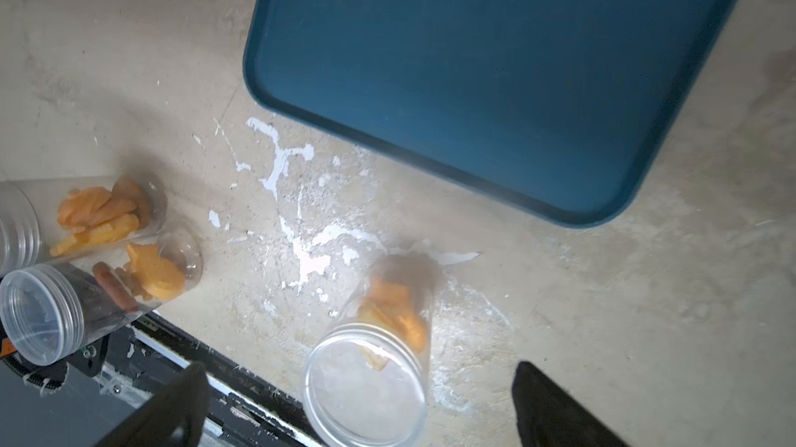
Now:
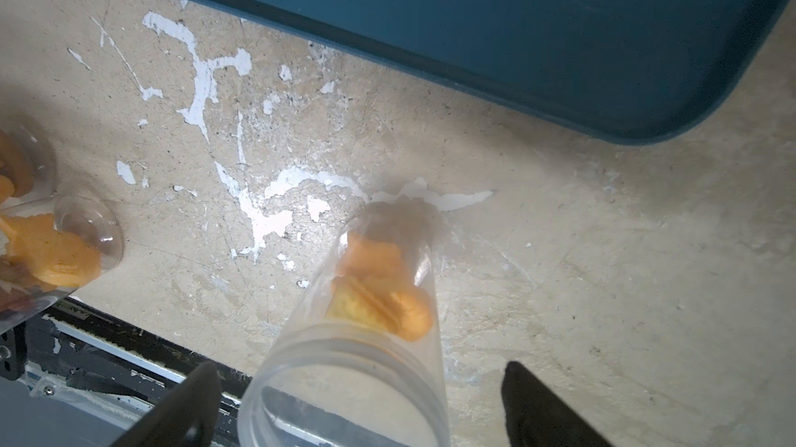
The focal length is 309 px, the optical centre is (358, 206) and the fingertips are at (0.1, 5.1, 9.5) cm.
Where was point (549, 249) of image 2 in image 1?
[522, 301]
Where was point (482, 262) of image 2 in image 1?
[471, 307]
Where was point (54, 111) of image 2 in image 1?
[173, 173]
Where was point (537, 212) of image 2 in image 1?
[512, 271]
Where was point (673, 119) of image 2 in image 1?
[600, 212]
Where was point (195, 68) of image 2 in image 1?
[276, 153]
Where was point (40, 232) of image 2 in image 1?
[151, 257]
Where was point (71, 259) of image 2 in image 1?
[168, 278]
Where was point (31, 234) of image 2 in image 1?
[146, 257]
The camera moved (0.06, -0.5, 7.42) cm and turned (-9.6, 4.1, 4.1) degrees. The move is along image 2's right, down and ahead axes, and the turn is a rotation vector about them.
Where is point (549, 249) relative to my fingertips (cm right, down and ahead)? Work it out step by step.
In image 1: (522, 301)
Lens distortion: small
With the camera's turn undone = (522, 301) rotated by (9.6, -4.1, -4.1) degrees = (494, 234)
Parallax in x = 494 - 549 = -55 px
Pixels from centre = 494 - 358 = 136 px
Depth = (focal length · move right - pixels from centre · move ahead) / parallax = (309 · 0.06 - 136 · 7.42) / (-55) = (18.54 - 1009.12) / (-55) = -990.58 / (-55) = 18.0 cm
Right of the camera = (x - centre x) · depth / focal length = (549 - 358) · 18.0 / 309 = 11.1 cm
Down from the camera = (y - centre y) · depth / focal length = (249 - 206) · 18.0 / 309 = 2.5 cm
From the fingertips = (right, down, depth) - fingertips = (11.1, 2.5, 18.0) - (0.1, 5.1, 9.5) = (11.0, -2.6, 8.5) cm
Would the fingertips close on that exact spot? no
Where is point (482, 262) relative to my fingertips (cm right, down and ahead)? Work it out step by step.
In image 1: (471, 307)
Lens distortion: small
With the camera's turn undone = (471, 307) rotated by (9.6, -4.1, -4.1) degrees = (448, 244)
Parallax in x = 448 - 482 = -34 px
Pixels from centre = 448 - 358 = 90 px
Depth = (focal length · move right - pixels from centre · move ahead) / parallax = (309 · 0.06 - 90 · 7.42) / (-34) = (18.54 - 667.8) / (-34) = -649.26 / (-34) = 19.1 cm
Right of the camera ≈ 7.7 cm
Down from the camera ≈ 3.2 cm
From the fingertips = (right, down, depth) - fingertips = (7.7, 3.2, 19.1) - (0.1, 5.1, 9.5) = (7.6, -1.9, 9.6) cm
Would the fingertips close on that exact spot? no
